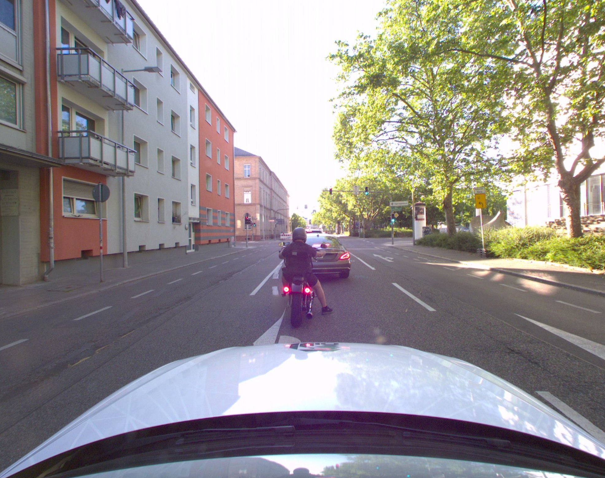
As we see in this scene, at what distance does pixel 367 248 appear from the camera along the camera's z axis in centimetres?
2491

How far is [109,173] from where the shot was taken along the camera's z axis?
1202 centimetres

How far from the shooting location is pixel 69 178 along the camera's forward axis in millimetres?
10568

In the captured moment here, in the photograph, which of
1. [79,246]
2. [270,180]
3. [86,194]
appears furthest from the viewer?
[270,180]

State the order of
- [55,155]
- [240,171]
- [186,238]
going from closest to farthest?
[55,155] → [186,238] → [240,171]

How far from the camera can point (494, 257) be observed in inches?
559

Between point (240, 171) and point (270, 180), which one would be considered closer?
point (240, 171)

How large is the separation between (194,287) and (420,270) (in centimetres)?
781

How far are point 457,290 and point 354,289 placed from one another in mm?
2572

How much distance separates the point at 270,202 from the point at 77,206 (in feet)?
162

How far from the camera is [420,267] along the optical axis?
12171mm

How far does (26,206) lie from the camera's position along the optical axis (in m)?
9.26

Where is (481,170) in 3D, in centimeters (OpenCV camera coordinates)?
(1226, -465, 1999)

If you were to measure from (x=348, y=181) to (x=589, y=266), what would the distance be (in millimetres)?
44686

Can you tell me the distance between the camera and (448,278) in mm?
9177

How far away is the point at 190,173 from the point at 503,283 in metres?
19.2

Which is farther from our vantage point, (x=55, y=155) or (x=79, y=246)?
(x=79, y=246)

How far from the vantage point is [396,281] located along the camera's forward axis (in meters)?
8.80

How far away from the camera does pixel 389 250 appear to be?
23.1 m

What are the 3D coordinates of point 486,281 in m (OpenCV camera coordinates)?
(5.42, 1.22, 8.72)

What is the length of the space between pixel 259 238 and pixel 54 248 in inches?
1527

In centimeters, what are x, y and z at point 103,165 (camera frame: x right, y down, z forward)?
(-703, -259, 1072)

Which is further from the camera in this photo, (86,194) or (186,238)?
(186,238)
